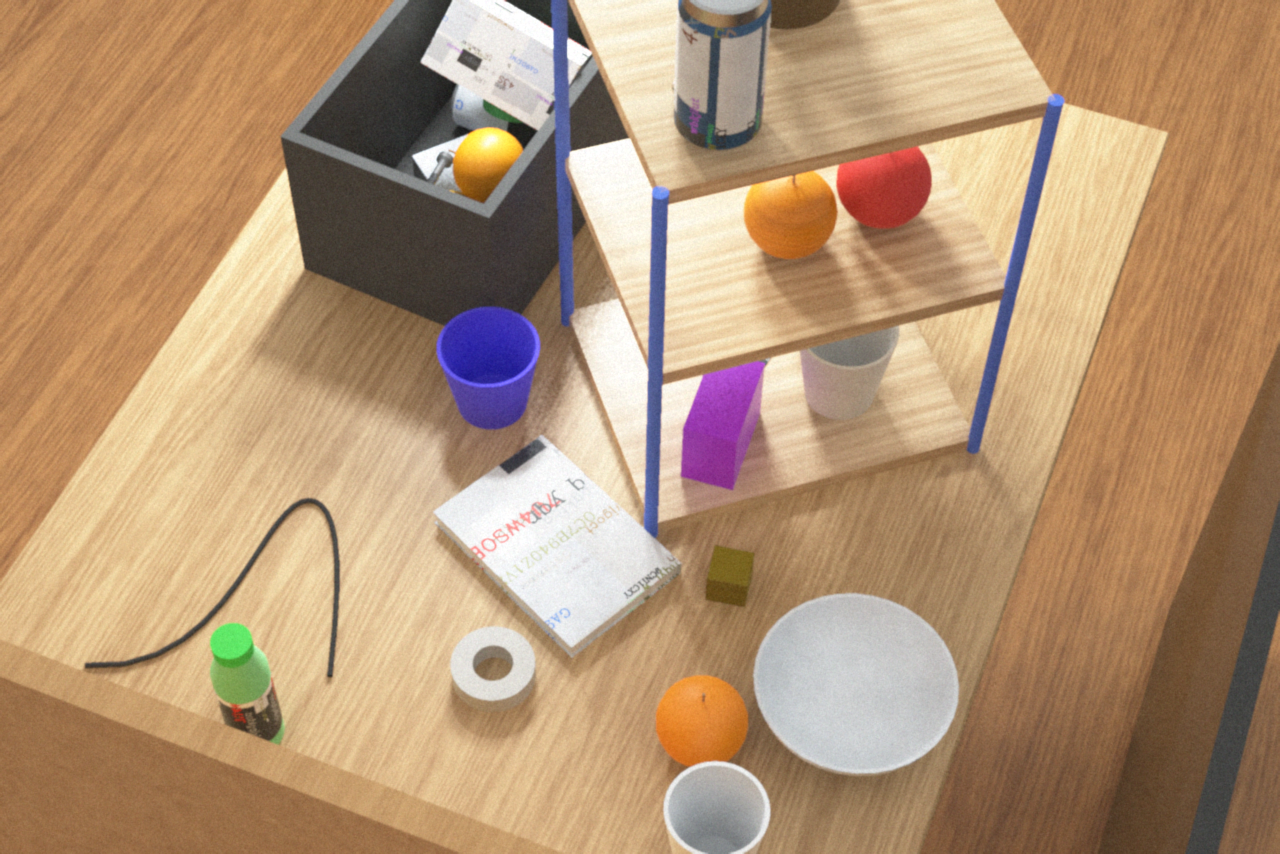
sensor-to-bowl located at column 855, row 684 distance: 1.6 meters
sensor-to-cup located at column 489, row 360 distance: 1.8 meters
sensor-to-block located at column 722, row 424 distance: 1.7 meters
sensor-to-point column 1185, row 782 distance: 1.6 meters
sensor-to-point column 962, row 141 distance: 2.0 meters
sensor-to-point column 728, row 326 distance: 1.6 meters
the bowl located at column 855, row 684 distance from the cup located at column 489, row 360: 0.4 meters
